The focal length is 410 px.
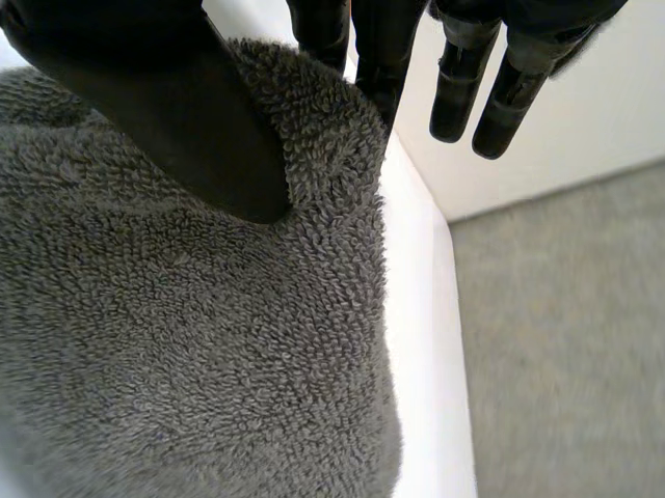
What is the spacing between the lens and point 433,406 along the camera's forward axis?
556 mm

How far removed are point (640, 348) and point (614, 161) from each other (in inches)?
14.54

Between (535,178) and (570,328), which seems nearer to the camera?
(570,328)

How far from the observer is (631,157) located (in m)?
0.774

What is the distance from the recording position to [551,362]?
0.678 m

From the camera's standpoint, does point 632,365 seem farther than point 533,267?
No

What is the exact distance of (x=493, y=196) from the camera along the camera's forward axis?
0.888m

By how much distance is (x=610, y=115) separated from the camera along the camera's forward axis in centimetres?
71.4

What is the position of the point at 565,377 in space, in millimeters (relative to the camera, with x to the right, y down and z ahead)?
(381, 212, 653)

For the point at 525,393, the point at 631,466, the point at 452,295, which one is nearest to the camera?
the point at 631,466

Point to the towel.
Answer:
[188,343]

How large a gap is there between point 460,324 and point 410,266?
25.1 cm

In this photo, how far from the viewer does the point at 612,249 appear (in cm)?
73.1

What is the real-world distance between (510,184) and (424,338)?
1.443ft

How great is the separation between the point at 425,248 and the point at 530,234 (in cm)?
26.5

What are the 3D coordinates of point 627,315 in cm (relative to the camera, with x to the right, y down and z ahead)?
(48.3, 11.4, 65.7)

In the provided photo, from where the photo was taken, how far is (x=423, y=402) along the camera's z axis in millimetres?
530

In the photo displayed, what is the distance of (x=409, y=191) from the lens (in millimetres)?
751
